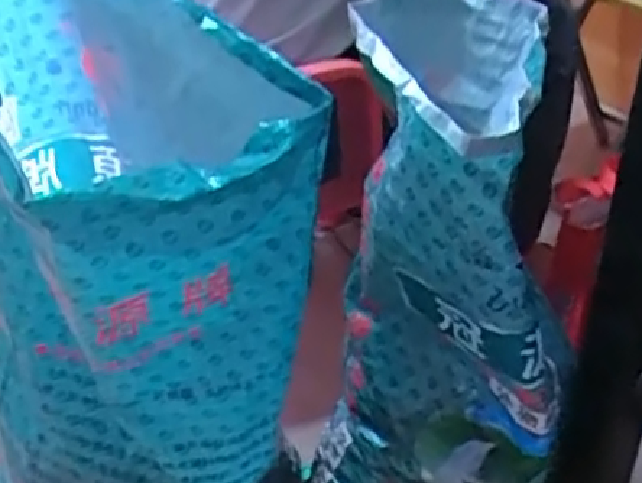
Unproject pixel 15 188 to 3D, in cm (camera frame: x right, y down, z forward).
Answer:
(-20.3, -3.5, 57.9)

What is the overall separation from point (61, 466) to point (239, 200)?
365 mm

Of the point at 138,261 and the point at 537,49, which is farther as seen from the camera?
the point at 537,49

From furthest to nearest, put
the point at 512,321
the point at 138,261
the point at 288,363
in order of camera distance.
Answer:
the point at 288,363
the point at 512,321
the point at 138,261

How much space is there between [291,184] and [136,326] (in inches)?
6.56

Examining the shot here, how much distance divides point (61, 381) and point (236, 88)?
32.1 cm

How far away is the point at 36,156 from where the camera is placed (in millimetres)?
892

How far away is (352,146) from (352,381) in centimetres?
32.9

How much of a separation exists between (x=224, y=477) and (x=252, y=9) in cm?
54.5

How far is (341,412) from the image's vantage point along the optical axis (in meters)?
1.023

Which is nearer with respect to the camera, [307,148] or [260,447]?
[307,148]

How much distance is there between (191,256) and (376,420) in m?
0.372

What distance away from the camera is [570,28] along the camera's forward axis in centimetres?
124.1

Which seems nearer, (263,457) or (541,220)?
(263,457)

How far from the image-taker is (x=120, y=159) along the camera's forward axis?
95.7 cm

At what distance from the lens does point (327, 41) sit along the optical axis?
1.069 metres

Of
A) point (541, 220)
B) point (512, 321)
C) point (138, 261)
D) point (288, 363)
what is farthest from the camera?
point (541, 220)

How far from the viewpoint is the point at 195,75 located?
31.75 inches

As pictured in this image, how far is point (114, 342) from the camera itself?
684 mm

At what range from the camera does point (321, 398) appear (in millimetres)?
1767

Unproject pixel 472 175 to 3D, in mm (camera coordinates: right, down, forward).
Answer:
(109, -47, 618)

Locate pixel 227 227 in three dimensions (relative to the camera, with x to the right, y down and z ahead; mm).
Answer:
(-72, -11, 667)

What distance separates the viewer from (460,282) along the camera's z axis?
0.704 metres
